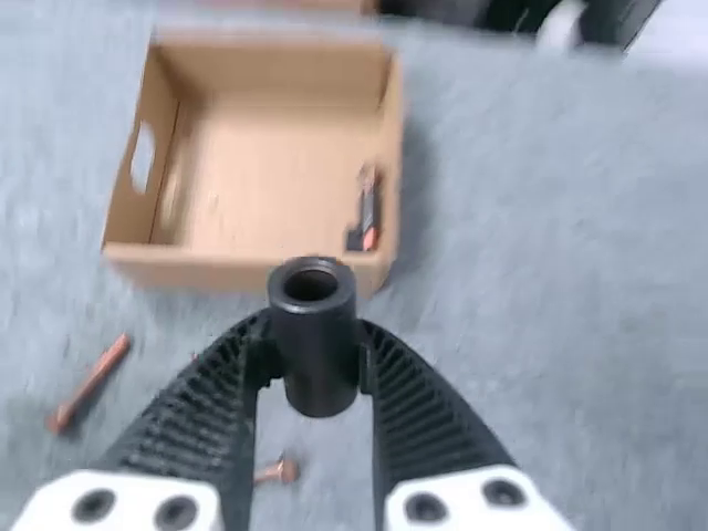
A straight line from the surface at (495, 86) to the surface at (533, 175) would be 9.6 cm long.
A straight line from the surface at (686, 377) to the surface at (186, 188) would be 41.1 cm long.
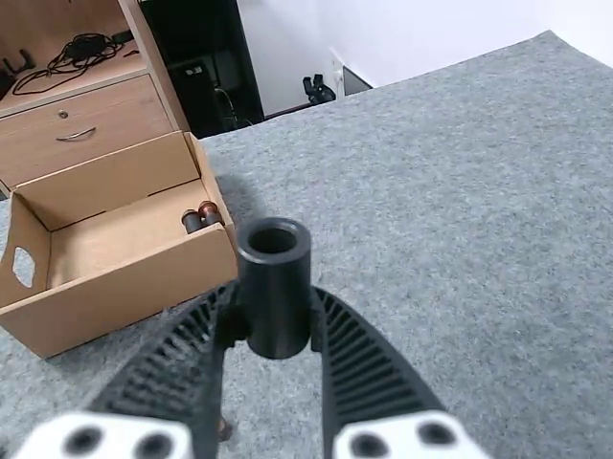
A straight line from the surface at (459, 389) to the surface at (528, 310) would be 8.6 cm long.
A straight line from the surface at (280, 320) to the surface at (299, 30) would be 160.1 cm long.
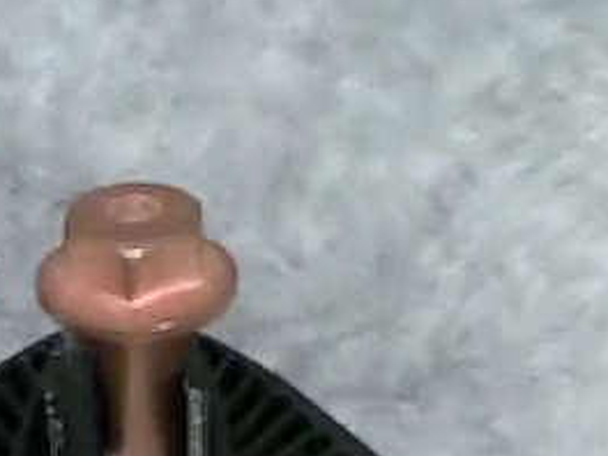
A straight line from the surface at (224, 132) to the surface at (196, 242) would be 2.2 cm long.
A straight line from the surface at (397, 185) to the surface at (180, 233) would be 3.1 cm long.
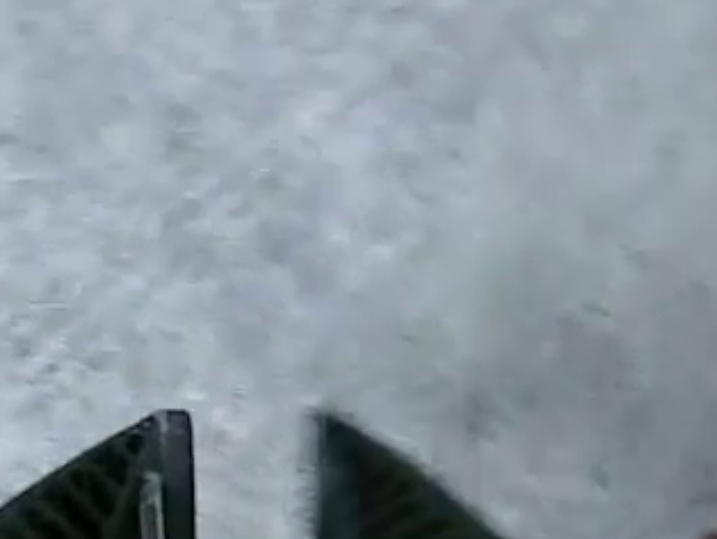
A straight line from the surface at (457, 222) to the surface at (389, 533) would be 11.3 cm long.
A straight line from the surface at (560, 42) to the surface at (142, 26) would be 8.0 cm long.
